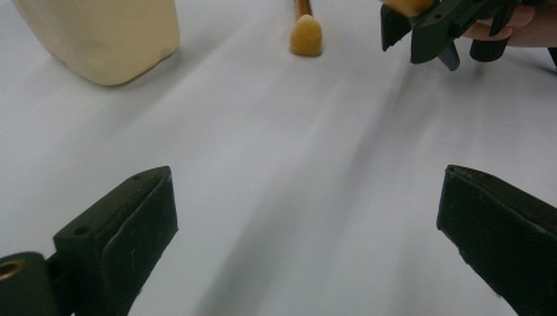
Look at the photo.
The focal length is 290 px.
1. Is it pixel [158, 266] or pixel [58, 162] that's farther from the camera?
I'd go with pixel [58, 162].
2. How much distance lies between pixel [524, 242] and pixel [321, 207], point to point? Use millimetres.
Around 123 millimetres.
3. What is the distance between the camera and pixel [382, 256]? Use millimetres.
It's 170 millimetres away.
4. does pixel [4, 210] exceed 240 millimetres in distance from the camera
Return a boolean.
False
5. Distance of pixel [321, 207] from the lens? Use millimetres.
Looks like 182 millimetres.
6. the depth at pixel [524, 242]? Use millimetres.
Estimated at 63 millimetres.
